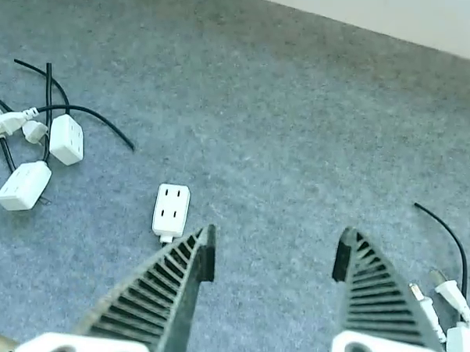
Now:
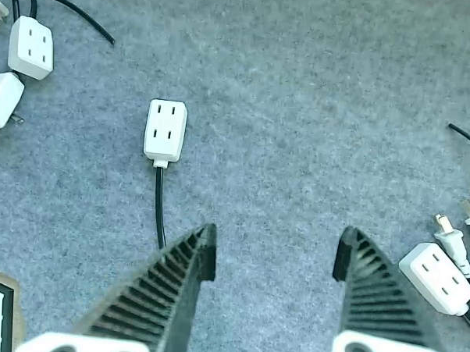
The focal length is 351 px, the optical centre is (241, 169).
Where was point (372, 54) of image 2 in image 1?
[345, 144]
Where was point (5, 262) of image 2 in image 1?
[21, 331]
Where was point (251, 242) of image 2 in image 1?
[246, 310]
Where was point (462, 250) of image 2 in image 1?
[434, 316]
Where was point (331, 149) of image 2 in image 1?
[314, 225]
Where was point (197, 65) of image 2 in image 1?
[199, 154]
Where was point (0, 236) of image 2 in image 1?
[18, 307]
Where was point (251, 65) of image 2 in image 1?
[245, 154]
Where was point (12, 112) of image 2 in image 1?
[40, 195]
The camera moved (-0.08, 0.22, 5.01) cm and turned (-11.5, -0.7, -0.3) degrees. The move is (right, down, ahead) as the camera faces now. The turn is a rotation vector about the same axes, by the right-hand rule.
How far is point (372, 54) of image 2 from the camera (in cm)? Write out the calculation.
Same point in image 1: (345, 144)
Lens distortion: small
Corrected for the turn = (345, 144) rotated by (11.5, 0.7, 0.3) degrees = (354, 72)
Parallax in x = 354 - 372 = -18 px
Pixels from centre = 354 - 241 = 113 px
Depth = (focal length * move right - pixels from centre * move ahead) / parallax = (351 * (-0.08) - 113 * 5.01) / (-18) = (-28.08 - 566.13) / (-18) = -594.21 / (-18) = 33.0 cm
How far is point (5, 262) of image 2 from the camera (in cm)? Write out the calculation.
Same point in image 1: (21, 331)
Lens distortion: small
Corrected for the turn = (21, 331) rotated by (11.5, 0.7, 0.3) degrees = (41, 250)
Parallax in x = 41 - 5 = 36 px
Pixels from centre = 41 - 241 = -200 px
Depth = (focal length * move right - pixels from centre * move ahead) / parallax = (351 * (-0.08) - (-200) * 5.01) / 36 = (-28.08 - (-1002)) / 36 = 973.92 / 36 = 27.1 cm
